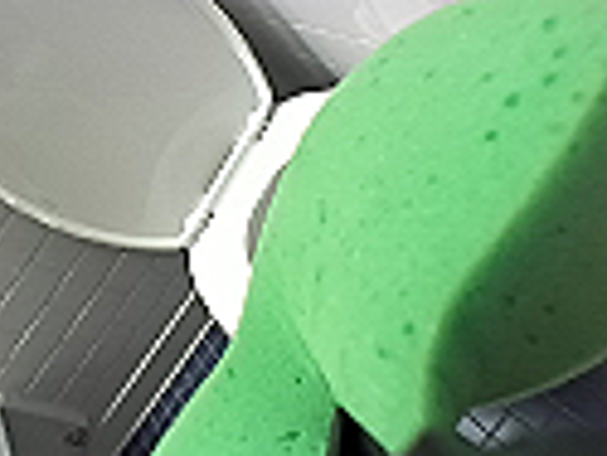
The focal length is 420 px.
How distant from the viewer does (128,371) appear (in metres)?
1.092

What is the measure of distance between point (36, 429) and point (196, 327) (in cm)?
42.7

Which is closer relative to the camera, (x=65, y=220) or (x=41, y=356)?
(x=65, y=220)

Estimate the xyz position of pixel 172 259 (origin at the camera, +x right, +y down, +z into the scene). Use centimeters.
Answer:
(-31.8, 7.7, 102.4)

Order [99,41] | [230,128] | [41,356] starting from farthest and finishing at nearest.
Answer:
[41,356], [230,128], [99,41]

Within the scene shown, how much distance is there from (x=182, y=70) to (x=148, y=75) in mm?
48

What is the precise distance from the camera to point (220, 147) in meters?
0.662

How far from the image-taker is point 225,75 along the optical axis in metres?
0.628

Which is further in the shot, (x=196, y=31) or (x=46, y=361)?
(x=46, y=361)

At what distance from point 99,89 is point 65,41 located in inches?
2.52

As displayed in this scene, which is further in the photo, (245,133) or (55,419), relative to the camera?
(55,419)

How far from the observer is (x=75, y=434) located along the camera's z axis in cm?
105.1

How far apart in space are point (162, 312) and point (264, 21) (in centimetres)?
73.6

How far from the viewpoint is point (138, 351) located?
1082 millimetres

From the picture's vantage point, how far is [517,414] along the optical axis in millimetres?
676

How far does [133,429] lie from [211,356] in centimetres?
32.7

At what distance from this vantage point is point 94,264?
2.994 ft

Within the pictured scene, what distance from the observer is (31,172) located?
524mm

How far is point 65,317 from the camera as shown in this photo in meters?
0.924

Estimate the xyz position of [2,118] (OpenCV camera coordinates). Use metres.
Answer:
(-0.356, -0.129, 0.496)

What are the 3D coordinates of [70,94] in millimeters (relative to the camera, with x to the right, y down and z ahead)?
(-291, -167, 526)

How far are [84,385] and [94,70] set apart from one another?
816mm

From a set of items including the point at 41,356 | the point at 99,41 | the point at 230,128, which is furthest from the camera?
the point at 41,356
